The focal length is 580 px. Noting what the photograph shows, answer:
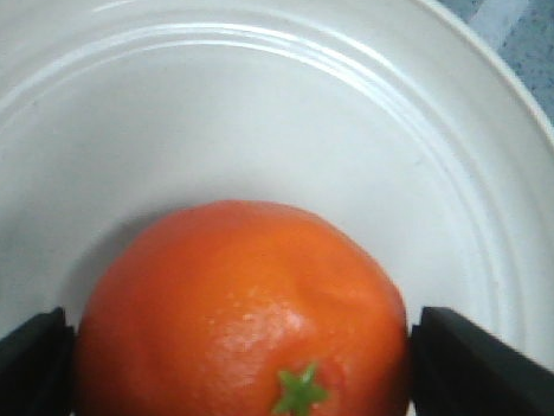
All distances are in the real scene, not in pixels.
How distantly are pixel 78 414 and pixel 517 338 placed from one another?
12.7 centimetres

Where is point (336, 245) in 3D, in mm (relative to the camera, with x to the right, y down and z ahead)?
(11, 7, 109)

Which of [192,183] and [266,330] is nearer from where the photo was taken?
[266,330]

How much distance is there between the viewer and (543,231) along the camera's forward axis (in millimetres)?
171

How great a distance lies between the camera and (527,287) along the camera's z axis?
173mm

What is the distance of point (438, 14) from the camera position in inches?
6.53

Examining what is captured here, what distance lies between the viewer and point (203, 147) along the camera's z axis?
165 mm

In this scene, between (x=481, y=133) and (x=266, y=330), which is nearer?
(x=266, y=330)

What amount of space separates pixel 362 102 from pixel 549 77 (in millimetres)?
74

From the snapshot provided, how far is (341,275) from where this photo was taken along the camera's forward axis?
10.3 centimetres

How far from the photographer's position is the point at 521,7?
0.21m

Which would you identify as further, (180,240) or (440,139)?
(440,139)

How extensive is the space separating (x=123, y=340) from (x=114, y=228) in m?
0.06

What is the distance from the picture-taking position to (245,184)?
0.17m

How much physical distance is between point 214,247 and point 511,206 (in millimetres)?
110

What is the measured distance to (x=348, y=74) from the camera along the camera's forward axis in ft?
0.58

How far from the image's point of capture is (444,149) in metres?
0.18

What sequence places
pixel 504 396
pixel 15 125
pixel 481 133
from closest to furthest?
pixel 504 396, pixel 15 125, pixel 481 133

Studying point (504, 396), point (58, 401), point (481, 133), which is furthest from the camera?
point (481, 133)

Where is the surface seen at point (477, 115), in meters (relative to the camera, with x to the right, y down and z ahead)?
(0.059, -0.027, 0.176)

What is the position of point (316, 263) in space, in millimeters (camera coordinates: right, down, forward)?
(7, 10, 102)

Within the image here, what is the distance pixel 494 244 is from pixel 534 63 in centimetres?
7.1

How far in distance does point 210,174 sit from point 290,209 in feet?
0.18
